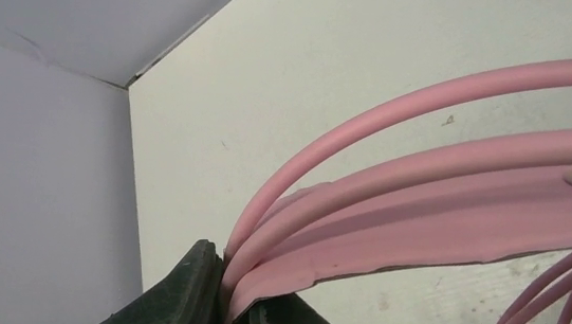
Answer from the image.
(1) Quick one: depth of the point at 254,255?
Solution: Roughly 4.1 inches from the viewpoint.
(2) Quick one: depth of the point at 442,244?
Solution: Roughly 3.6 inches from the viewpoint.
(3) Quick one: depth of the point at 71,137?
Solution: Roughly 25.9 inches from the viewpoint.
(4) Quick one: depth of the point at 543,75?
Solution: Roughly 3.8 inches from the viewpoint.
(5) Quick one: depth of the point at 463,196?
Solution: Roughly 3.6 inches from the viewpoint.
